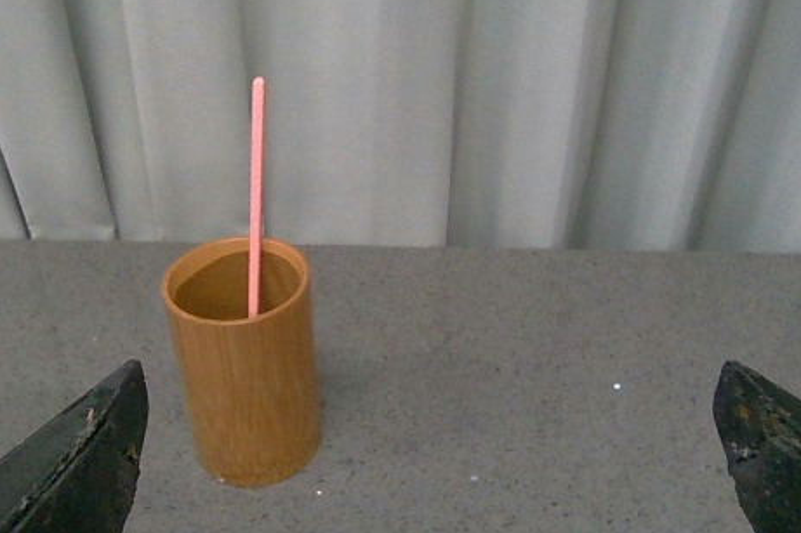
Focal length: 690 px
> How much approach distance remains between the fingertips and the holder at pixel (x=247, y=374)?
20.3 centimeters
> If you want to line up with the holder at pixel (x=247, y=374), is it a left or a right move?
left
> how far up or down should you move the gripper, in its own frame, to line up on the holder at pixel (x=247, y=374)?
down by 18.4 centimeters
